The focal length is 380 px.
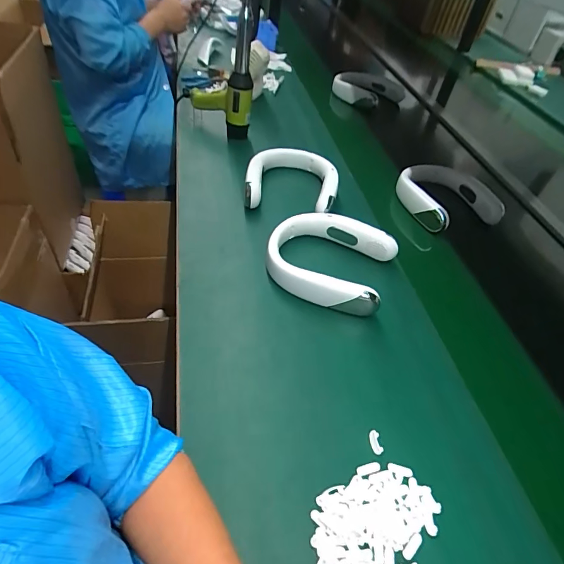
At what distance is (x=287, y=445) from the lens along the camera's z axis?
458mm

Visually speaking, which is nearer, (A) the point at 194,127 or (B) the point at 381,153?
(A) the point at 194,127

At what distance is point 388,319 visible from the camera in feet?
1.960

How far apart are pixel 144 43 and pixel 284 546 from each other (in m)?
0.957

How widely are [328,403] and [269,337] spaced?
4.97 inches

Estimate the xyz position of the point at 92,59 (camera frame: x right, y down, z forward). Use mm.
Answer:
(-398, -467, 813)

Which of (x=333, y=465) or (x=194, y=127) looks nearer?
(x=333, y=465)

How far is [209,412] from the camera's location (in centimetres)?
47.2

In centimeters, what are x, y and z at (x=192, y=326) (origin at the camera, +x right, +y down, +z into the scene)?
(-12.9, 6.4, 55.1)

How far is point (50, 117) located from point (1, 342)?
82.1 cm

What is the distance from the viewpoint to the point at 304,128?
97.9 cm

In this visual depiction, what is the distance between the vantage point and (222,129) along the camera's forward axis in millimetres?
831

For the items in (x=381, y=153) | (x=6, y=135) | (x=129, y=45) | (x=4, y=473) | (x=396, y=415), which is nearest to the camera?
(x=4, y=473)

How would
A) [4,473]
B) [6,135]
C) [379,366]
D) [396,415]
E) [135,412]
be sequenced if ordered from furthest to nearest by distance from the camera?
[6,135] > [379,366] > [396,415] > [135,412] > [4,473]

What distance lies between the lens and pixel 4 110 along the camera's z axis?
71.2 centimetres

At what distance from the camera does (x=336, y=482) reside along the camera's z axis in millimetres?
428

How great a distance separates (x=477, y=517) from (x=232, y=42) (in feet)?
3.691

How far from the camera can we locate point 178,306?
0.574 metres

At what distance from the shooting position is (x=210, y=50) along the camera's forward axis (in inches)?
36.94

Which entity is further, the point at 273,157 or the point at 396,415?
the point at 273,157

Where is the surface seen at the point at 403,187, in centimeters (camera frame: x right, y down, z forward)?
(25.2, -19.5, 79.4)

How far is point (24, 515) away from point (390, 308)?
0.521 meters

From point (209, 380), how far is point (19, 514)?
30.9cm
